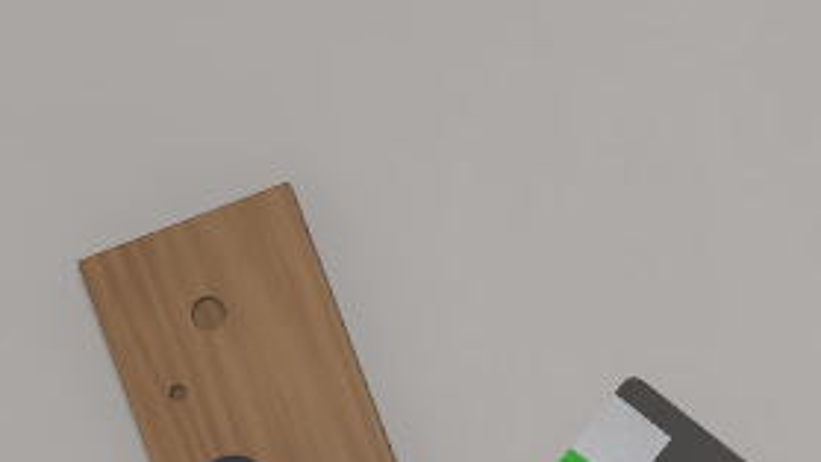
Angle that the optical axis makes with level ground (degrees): 79
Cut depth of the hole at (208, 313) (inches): 0.2
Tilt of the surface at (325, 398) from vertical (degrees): 90
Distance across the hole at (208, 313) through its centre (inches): 0.3
